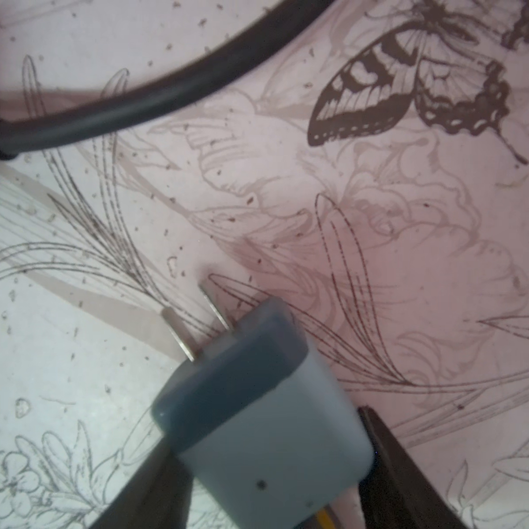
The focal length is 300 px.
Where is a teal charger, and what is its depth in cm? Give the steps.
Location: (258, 421)
Endpoints: (193, 474), (334, 376)
Apparent size = sqrt((334 - 193)^2 + (474 - 376)^2) = 172 px
True size: about 4.1 cm
Distance = focal length * true size / apparent size = 300 * 4.1 / 172 = 7.2 cm
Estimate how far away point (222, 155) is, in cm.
9.5
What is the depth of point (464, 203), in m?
0.094
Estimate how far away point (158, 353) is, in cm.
9.9
